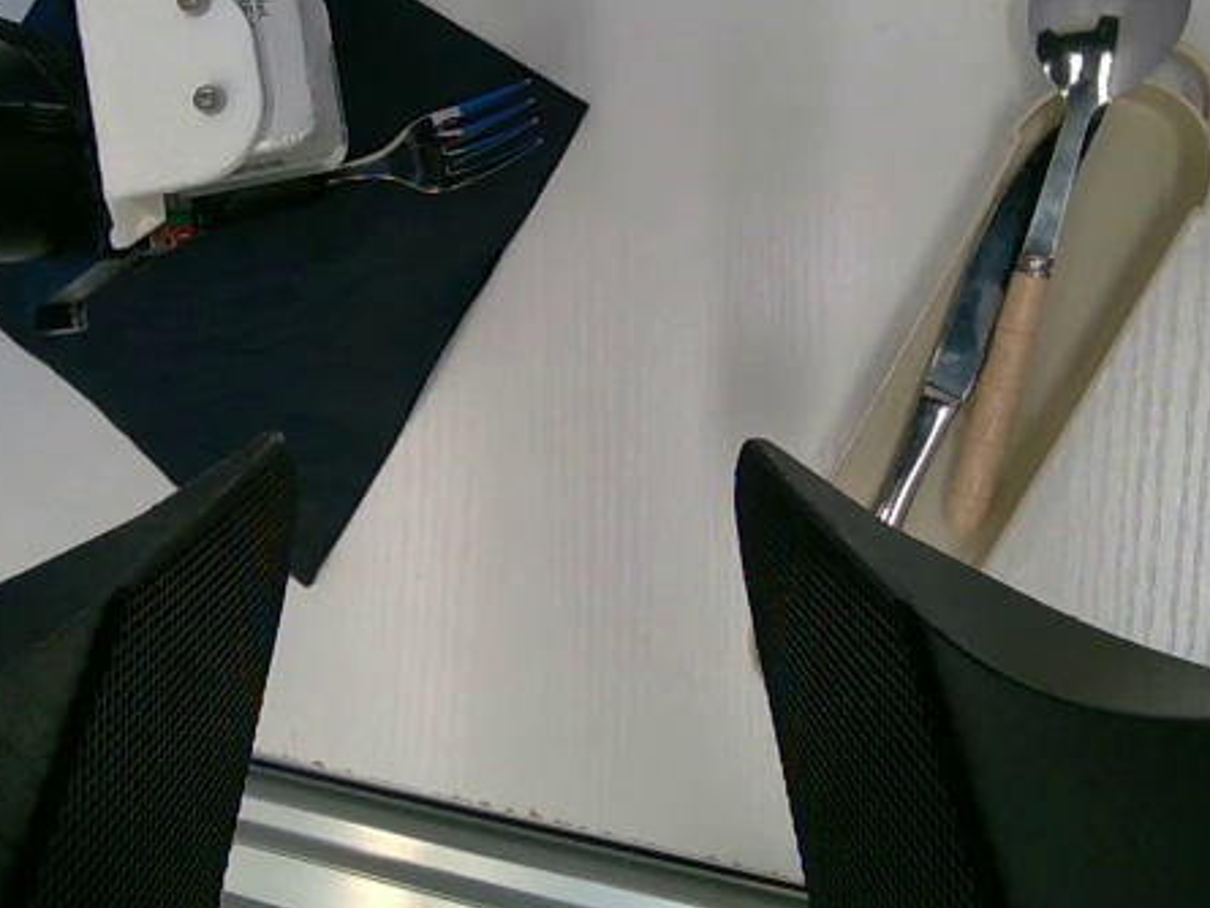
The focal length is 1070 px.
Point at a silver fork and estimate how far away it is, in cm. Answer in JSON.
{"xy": [460, 145], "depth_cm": 35.4}
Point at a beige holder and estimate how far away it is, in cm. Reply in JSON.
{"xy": [1151, 161], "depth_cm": 28.0}
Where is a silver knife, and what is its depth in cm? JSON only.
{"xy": [974, 308], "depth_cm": 29.1}
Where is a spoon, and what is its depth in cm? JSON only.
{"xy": [1108, 12], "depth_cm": 27.8}
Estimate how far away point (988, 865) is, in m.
0.067
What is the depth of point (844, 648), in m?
0.097
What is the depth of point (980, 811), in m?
0.068
